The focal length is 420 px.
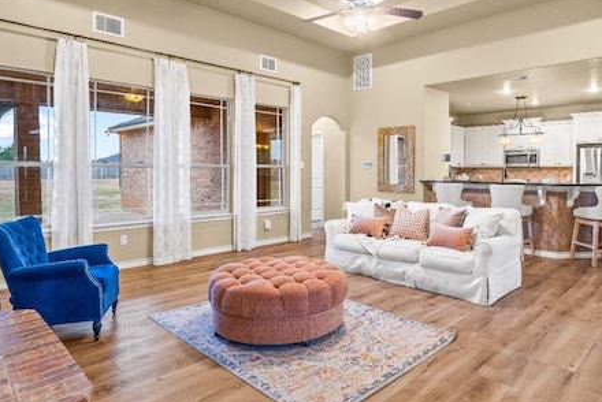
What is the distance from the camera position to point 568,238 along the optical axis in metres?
5.83

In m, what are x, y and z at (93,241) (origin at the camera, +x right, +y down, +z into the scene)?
(-2.47, 0.47, 5.34)

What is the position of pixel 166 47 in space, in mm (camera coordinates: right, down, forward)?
(-1815, -2104, 5784)

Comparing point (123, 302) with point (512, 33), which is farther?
point (512, 33)

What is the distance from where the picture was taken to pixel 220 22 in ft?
20.6

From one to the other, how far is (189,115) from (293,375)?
424 centimetres

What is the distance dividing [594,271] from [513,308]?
2.09m

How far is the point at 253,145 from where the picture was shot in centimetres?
661

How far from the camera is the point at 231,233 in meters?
6.67

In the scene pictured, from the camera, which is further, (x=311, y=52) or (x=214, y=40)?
(x=311, y=52)

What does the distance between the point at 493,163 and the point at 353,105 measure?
15.2ft

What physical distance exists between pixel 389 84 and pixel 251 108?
2672 mm

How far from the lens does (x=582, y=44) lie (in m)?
5.13

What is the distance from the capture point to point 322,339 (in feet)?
10.6

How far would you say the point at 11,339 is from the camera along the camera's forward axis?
2021 mm

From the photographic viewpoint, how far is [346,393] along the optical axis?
2.48 metres

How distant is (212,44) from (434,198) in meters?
4.41

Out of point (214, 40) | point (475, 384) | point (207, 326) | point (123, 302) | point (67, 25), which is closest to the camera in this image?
point (475, 384)

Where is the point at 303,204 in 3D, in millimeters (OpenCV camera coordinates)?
(59, 51, 7734)

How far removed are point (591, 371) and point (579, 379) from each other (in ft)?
0.58

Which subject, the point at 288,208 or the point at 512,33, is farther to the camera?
the point at 288,208

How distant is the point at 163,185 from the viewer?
227 inches

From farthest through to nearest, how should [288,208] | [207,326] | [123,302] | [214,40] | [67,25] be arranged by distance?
1. [288,208]
2. [214,40]
3. [67,25]
4. [123,302]
5. [207,326]
